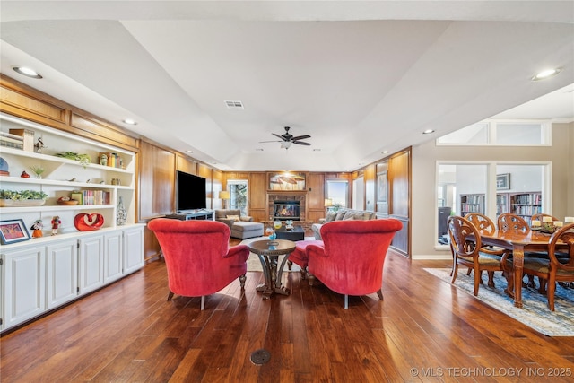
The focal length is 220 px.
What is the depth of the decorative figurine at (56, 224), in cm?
276.4
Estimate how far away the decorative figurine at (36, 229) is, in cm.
254.1
